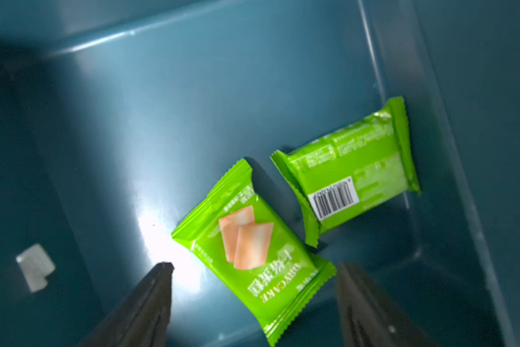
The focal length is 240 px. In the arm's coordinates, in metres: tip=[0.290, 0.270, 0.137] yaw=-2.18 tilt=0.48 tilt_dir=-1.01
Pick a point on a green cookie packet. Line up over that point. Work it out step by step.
Green cookie packet: pixel (234, 231)
Where the gripper would land: (236, 238)
Offset right in the picture ≈ -0.001 m
Offset up in the picture ≈ 0.004 m
Picture right, in the arm's axes = (cos(yaw), sin(yaw)) = (cos(-2.18), sin(-2.18)) = (-0.572, -0.820)
Picture up, in the arm's axes = (-sin(yaw), cos(yaw)) = (0.820, -0.572)
Move = offset right × picture right + offset up × picture up = -0.001 × (-0.572, -0.820) + 0.004 × (0.820, -0.572) = (0.004, -0.001) m
Goal = tip + move = (0.290, 0.270) + (0.004, -0.001) = (0.294, 0.269) m
Distance to move = √(0.004² + (-0.001)²) = 0.004 m
Lined up already (within 0.02 m)? 0.004 < 0.02, so yes
